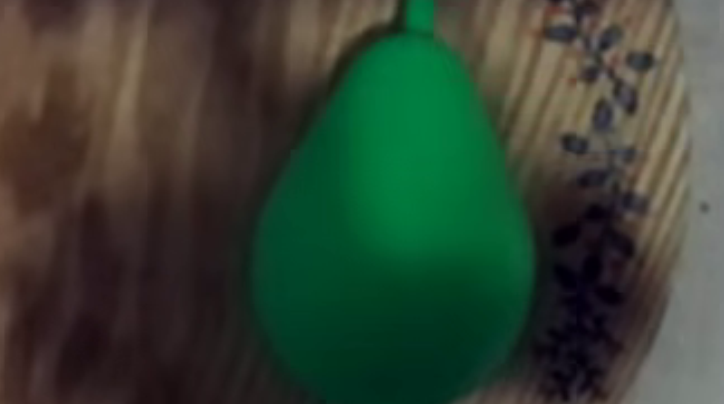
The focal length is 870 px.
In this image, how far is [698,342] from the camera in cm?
22.4

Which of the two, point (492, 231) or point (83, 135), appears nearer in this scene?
point (492, 231)

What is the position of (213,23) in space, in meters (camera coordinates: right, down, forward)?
(-0.038, -0.045, 0.214)

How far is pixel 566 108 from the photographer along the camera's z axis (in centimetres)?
20.5

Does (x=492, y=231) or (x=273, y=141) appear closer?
(x=492, y=231)

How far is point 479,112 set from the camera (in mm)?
183

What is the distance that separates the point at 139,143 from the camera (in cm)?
21.9

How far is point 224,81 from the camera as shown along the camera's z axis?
0.22 meters

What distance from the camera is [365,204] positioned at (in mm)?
165

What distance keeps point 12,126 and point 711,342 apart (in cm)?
19.9

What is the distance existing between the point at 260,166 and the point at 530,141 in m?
0.07

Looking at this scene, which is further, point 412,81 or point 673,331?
point 673,331

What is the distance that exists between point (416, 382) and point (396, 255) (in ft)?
0.09

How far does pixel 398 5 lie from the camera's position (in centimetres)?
20.9

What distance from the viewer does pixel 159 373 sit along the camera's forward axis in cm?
22.7

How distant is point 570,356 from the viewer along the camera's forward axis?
21.3 centimetres

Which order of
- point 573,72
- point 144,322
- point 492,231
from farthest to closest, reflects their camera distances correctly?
1. point 144,322
2. point 573,72
3. point 492,231

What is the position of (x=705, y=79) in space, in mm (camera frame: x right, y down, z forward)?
(88, -33, 213)

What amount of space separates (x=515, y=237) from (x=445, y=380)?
3.2 cm

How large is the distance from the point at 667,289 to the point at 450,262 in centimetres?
7.3

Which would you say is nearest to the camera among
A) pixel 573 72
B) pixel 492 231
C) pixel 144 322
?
pixel 492 231

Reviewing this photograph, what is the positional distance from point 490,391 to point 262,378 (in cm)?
6.0

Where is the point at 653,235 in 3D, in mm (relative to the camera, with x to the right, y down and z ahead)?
(72, 8, 206)
